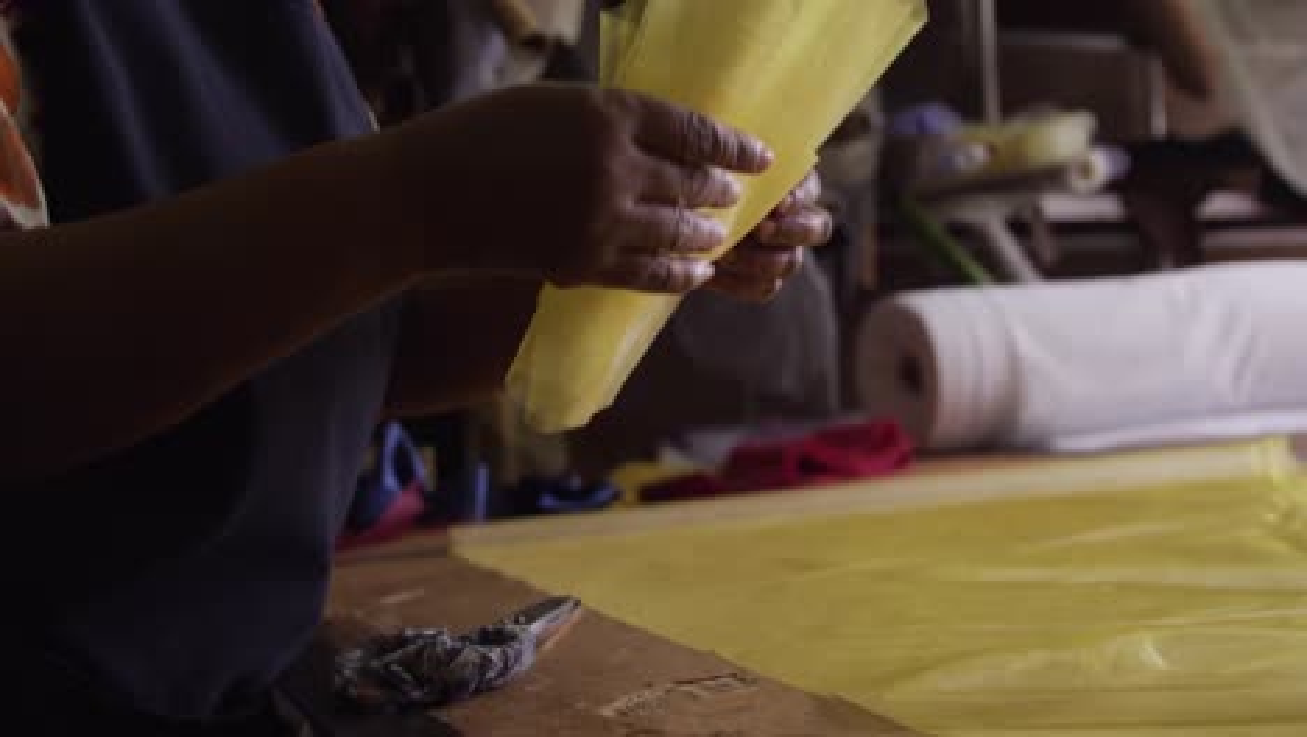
What depth would a depth sensor at the camera report for the metal tool? Measure in m. -> Roughly 1.33 meters
